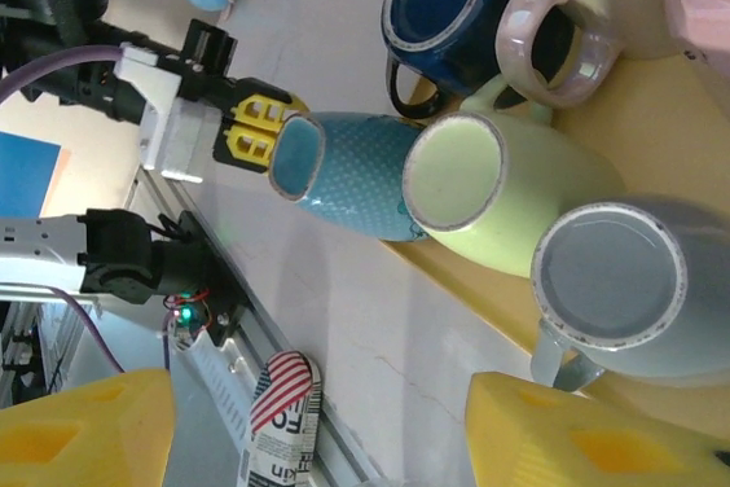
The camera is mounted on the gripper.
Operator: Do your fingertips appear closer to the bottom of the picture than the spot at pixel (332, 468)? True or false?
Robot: False.
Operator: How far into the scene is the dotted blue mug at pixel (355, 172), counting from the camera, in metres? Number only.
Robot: 0.289
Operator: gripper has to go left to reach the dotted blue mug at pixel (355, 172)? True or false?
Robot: False.
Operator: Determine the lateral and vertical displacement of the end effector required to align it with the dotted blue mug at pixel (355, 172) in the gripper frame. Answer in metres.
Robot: 0.020 right, 0.038 down
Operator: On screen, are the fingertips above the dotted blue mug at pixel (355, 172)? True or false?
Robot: False.
